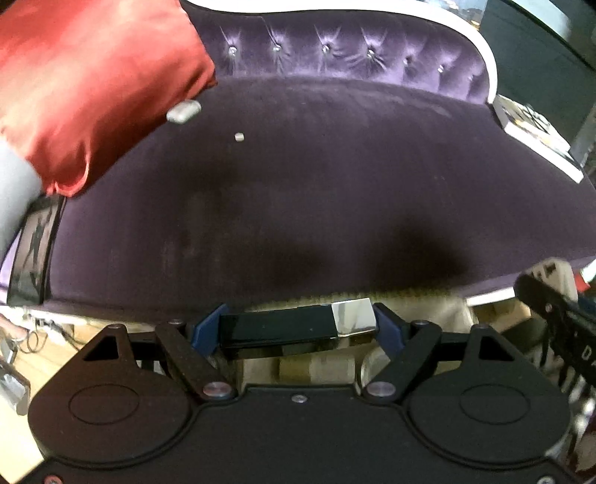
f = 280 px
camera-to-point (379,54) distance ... 48 cm.
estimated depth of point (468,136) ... 42 cm.
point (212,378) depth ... 6 cm.
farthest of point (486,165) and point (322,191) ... Point (486,165).
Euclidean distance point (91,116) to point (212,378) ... 35 cm.
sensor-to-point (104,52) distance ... 23 cm.
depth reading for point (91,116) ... 24 cm.
